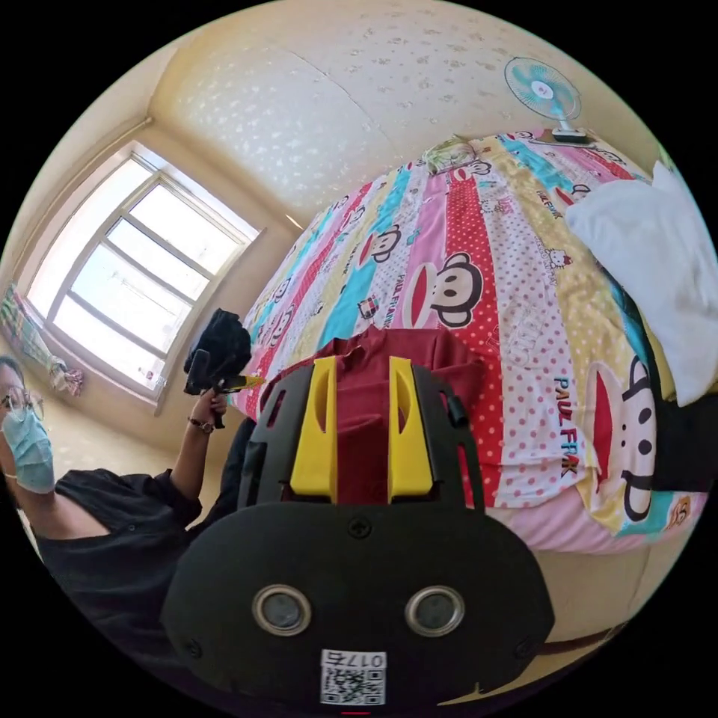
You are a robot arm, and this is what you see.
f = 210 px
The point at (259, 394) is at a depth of 69.0 cm.
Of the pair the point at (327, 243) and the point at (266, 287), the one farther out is the point at (266, 287).
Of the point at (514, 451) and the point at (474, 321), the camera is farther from the point at (474, 321).
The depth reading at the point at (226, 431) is 171.0 cm.
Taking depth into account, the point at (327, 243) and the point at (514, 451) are 124.8 cm apart.
